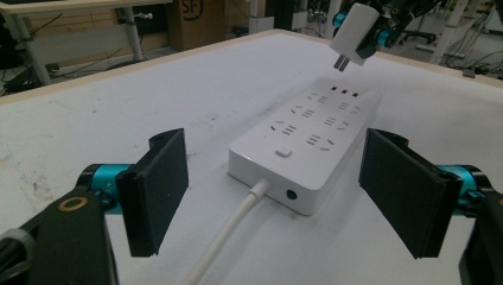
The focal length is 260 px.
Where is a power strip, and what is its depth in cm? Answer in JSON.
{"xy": [309, 143], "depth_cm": 23.5}
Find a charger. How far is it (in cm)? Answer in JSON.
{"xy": [355, 35], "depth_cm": 26.3}
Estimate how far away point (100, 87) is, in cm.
37.6
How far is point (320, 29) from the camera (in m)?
3.189
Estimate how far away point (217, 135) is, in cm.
28.9
